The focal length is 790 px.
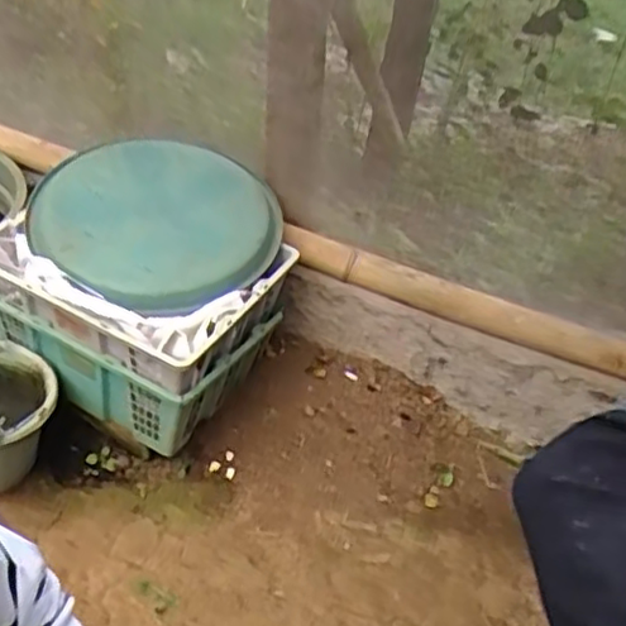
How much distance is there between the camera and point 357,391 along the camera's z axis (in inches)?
69.11

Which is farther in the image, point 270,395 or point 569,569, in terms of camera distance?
point 270,395

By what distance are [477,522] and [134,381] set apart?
2.412 feet

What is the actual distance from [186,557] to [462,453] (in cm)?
61.3

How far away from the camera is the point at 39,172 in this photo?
2081 mm

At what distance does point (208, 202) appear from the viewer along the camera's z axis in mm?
1673

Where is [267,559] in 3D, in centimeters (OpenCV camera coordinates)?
(-8.8, 47.9, 152.4)

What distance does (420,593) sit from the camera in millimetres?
1506

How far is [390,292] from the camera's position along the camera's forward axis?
1.694 metres

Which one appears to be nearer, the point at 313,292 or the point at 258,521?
the point at 258,521

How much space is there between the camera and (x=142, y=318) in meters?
1.410

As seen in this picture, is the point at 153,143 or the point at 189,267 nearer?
the point at 189,267

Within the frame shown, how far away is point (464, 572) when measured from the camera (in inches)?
59.96

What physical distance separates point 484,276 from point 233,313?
2.825ft

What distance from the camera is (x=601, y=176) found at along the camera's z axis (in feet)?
8.638

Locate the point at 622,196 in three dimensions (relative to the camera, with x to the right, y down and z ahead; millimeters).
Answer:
(970, -364, 2475)

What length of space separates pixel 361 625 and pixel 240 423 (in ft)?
1.775

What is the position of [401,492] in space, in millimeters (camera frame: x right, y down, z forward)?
(184, 374, 1637)

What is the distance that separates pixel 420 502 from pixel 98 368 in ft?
2.334

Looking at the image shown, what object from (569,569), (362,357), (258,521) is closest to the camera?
(569,569)

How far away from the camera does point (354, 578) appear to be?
4.921 feet

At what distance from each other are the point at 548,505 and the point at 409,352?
128.4cm

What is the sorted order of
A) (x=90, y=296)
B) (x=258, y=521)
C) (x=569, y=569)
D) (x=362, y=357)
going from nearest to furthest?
1. (x=569, y=569)
2. (x=90, y=296)
3. (x=258, y=521)
4. (x=362, y=357)
